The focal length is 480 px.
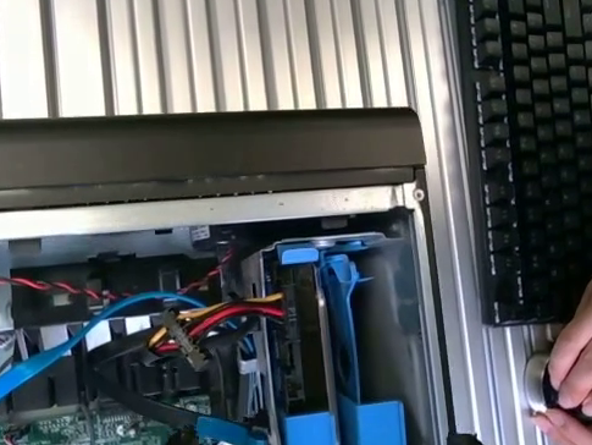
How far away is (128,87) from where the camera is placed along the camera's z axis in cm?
36.0

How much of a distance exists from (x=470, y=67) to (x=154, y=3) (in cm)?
25.8

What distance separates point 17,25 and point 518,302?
43.0cm

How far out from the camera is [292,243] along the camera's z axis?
21.1cm

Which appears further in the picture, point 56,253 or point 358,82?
point 358,82

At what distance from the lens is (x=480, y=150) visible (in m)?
0.398

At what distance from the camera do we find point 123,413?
30.6 cm

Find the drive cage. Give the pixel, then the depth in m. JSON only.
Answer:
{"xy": [415, 324], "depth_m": 0.225}

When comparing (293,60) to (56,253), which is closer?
(56,253)

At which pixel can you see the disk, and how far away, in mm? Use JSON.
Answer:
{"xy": [300, 347], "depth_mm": 208}

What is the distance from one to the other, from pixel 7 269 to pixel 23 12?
0.223 meters

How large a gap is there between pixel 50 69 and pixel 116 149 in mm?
216

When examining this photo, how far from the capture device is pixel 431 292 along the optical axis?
0.207 meters

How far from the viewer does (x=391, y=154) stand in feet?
0.689

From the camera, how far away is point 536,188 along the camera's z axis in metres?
0.387

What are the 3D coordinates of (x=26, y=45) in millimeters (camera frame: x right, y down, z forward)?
(-195, -128, 348)

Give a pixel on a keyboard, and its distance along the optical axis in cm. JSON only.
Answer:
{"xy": [538, 139], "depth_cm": 39.8}

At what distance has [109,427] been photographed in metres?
0.302

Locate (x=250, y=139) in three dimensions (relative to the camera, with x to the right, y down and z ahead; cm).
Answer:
(-1.8, -3.3, 19.8)

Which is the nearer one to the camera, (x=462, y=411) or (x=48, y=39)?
(x=48, y=39)
